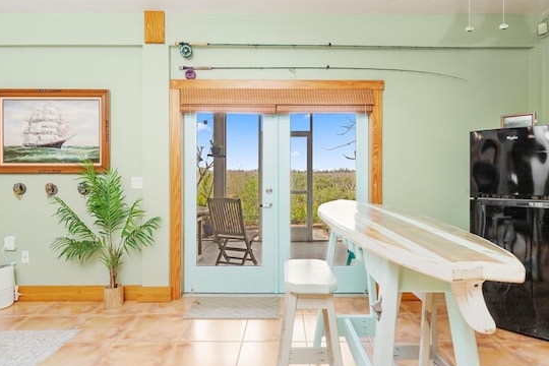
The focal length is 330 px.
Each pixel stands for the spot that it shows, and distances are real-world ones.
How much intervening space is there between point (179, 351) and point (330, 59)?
9.15ft

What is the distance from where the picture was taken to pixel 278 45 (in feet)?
10.4

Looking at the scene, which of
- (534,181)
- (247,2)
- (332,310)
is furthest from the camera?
(247,2)

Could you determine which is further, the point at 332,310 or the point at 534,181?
the point at 534,181

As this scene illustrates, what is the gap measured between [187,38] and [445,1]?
2.40 metres

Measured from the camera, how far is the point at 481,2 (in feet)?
9.52

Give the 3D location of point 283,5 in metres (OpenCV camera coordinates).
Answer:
(0.08, -1.63, 3.02)

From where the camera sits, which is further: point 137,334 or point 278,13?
point 278,13

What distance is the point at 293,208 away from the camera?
132 inches

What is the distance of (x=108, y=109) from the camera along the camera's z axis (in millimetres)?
3261

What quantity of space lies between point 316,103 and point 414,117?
972 mm

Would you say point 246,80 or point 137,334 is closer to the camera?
point 137,334

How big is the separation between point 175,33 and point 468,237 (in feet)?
10.0

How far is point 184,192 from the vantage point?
3.36 metres

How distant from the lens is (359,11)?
3.10m

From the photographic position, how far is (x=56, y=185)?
329 centimetres

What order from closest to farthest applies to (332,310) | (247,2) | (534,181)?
(332,310) → (534,181) → (247,2)

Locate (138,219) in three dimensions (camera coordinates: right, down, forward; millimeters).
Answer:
(-1296, 345, 3221)

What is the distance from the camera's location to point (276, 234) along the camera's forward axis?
3336 mm

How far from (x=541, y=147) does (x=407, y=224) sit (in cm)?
158

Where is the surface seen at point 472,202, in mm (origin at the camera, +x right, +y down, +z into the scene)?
(1643, 164, 2667)

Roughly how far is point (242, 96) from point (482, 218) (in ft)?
7.69

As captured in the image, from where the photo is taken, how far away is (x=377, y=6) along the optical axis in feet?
9.85
